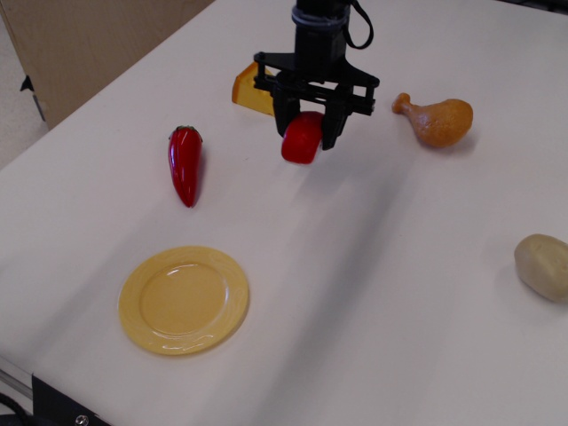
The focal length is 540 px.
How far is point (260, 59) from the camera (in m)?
0.429
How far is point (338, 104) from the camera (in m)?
0.417
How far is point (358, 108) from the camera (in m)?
0.424
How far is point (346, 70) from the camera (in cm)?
42.0
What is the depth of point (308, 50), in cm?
40.0
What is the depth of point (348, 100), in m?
0.422
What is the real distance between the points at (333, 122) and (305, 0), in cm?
9.6
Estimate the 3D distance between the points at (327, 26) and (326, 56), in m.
0.026
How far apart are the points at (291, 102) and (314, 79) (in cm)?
3.9
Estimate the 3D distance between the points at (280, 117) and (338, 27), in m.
0.095
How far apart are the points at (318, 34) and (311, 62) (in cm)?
2.4
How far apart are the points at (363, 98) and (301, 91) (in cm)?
5.0
